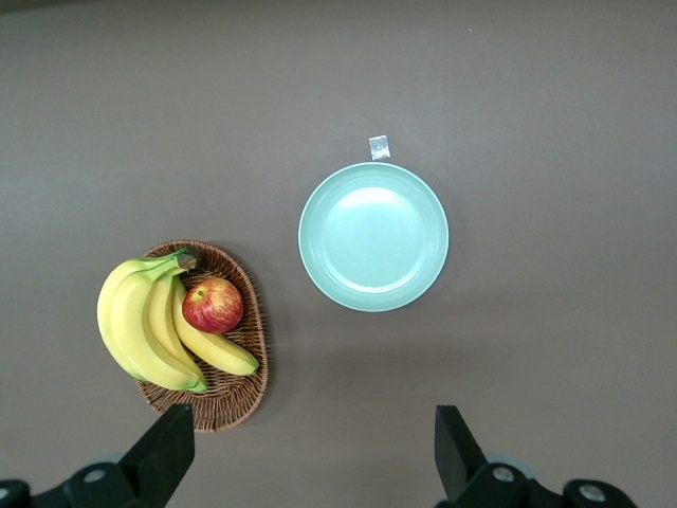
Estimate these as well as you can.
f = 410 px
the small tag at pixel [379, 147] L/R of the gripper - Right
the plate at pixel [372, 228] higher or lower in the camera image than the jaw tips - Higher
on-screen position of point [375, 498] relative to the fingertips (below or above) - Below
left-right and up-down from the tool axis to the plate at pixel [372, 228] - Right 5.2cm, up 6.9cm
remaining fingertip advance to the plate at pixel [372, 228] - 40.0cm
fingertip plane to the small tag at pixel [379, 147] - 40.1cm
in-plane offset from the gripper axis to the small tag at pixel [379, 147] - Right 6.0cm, up 17.6cm
